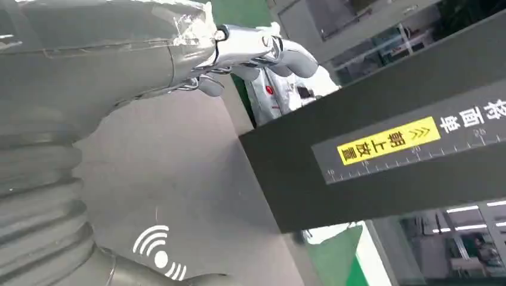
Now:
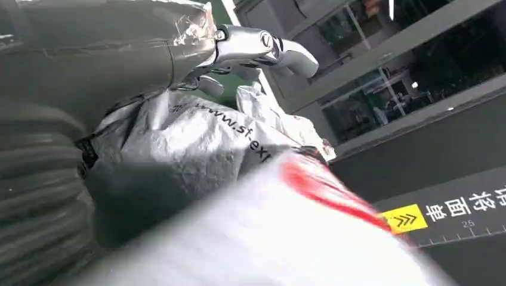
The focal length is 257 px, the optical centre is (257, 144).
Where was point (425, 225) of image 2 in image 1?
[438, 137]
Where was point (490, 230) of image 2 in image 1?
[500, 138]
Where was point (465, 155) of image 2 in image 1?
[485, 65]
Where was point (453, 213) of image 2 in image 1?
[466, 123]
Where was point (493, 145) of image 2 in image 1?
out of view
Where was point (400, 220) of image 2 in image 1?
[414, 134]
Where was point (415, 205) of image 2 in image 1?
[430, 118]
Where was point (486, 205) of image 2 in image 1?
[499, 114]
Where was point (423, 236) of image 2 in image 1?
[435, 147]
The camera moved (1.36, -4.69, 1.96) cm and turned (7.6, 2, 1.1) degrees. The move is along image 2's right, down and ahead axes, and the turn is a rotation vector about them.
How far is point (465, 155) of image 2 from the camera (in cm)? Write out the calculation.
Same point in image 1: (485, 65)
Lens distortion: small
With the camera's turn undone = (485, 65) rotated by (-7.6, -2, -1.1) degrees = (462, 99)
Shift in y = 99 - 155 = -56 px
Pixels from centre = 99 - 144 = -45 px
Depth = (focal length * move down - pixels from centre * move ahead) / shift = (257 * (-4.69) - (-45) * 1.96) / (-56) = (-1205.33 - (-88.2)) / (-56) = -1117.13 / (-56) = 19.9 cm
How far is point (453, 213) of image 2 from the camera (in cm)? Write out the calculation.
Same point in image 1: (466, 123)
Lens distortion: small
With the camera's turn undone = (466, 123) rotated by (-7.6, -2, -1.1) degrees = (451, 153)
Shift in y = 153 - 213 = -60 px
Pixels from centre = 153 - 144 = 9 px
Depth = (focal length * move down - pixels from centre * move ahead) / shift = (257 * (-4.69) - 9 * 1.96) / (-60) = (-1205.33 - 17.64) / (-60) = -1222.97 / (-60) = 20.4 cm
